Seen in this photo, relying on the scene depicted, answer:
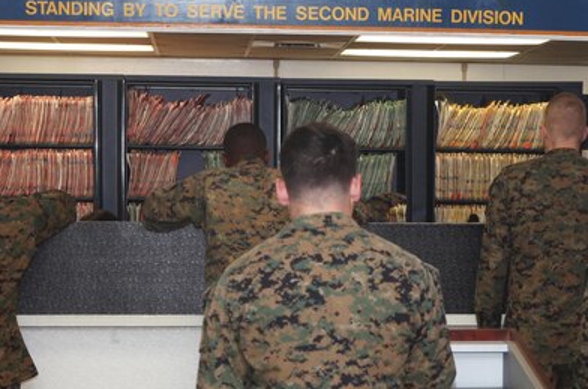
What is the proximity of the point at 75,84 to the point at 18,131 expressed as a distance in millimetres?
440

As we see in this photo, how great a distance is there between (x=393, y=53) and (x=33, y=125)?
258 centimetres

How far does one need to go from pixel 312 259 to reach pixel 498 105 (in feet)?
17.0

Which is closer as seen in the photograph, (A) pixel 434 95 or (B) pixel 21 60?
(A) pixel 434 95

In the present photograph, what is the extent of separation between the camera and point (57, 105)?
678cm

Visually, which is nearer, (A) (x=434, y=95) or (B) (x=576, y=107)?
(B) (x=576, y=107)

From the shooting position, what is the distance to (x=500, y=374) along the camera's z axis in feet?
11.5

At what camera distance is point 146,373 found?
4.50 metres

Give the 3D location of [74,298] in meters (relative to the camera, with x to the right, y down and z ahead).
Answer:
(-0.83, 0.39, 4.43)

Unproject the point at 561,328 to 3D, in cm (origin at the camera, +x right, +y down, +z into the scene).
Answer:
(99, 50, 425)

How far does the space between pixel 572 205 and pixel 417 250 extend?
639mm

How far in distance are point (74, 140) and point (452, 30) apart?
8.51ft

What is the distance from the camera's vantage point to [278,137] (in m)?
6.56

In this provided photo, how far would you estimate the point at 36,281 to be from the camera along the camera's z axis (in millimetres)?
4404

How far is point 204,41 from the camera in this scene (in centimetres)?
732

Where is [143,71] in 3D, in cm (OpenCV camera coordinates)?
(-113, -92, 883)

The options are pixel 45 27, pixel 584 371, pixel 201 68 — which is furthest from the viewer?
pixel 201 68

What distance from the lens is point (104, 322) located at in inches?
174

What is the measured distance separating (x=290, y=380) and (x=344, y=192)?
41 cm

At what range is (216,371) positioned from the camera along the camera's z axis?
7.53 ft

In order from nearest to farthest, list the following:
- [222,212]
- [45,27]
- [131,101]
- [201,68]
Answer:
[222,212]
[45,27]
[131,101]
[201,68]

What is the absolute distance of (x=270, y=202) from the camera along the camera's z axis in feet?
13.9
